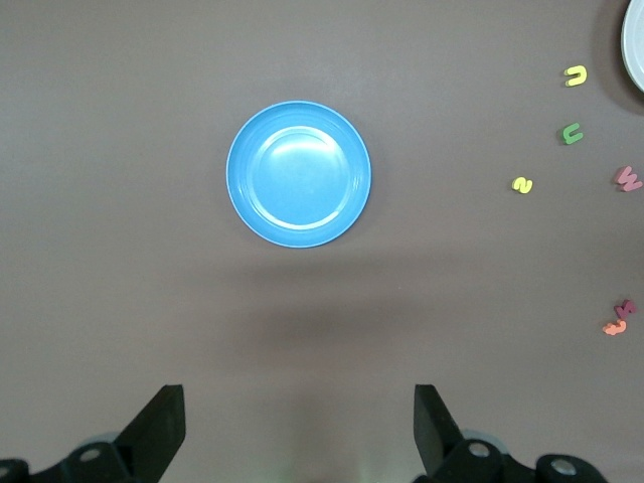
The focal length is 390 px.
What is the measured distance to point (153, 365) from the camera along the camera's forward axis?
0.61 meters

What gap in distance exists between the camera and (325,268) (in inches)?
22.75

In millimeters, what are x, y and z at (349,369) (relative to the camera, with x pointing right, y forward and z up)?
(38, 609, -194)

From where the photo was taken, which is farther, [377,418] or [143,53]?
[377,418]

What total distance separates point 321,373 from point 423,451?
1.625 feet

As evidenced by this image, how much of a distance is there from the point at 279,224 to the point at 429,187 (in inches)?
8.63

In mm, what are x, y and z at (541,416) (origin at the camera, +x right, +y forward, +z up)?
(347, 619, -273)

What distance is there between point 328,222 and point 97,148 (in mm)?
345

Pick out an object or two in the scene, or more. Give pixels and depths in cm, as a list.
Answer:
- blue plate (299, 173): 54.5 cm

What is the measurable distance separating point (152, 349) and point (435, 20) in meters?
0.63

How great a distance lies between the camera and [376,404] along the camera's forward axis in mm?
619

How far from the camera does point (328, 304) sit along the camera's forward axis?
588 mm

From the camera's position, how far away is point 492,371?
1.986 ft

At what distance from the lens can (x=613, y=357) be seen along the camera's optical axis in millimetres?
598

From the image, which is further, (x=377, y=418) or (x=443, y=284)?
(x=377, y=418)

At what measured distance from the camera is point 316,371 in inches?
24.01

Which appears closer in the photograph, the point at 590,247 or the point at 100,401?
the point at 590,247

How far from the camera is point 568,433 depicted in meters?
0.62
